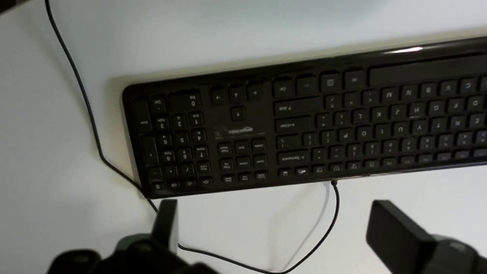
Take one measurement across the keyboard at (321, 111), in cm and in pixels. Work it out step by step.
Actual size ≈ 13.5 cm
Opposite edges: (315, 59), (330, 179)
Apparent size = √((330 − 315)² + (179 − 59)²) = 121 px
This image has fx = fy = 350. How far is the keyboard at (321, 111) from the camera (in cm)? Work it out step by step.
Distance = focal length × actual size / apparent size = 350 × 13.5 / 121 = 39.0 cm
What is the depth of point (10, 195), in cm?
46.6
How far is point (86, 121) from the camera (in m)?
0.41
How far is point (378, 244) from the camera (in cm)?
15.1
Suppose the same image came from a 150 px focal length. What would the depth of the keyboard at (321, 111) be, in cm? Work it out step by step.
Distance = focal length × actual size / apparent size = 150 × 13.5 / 121 = 16.7 cm
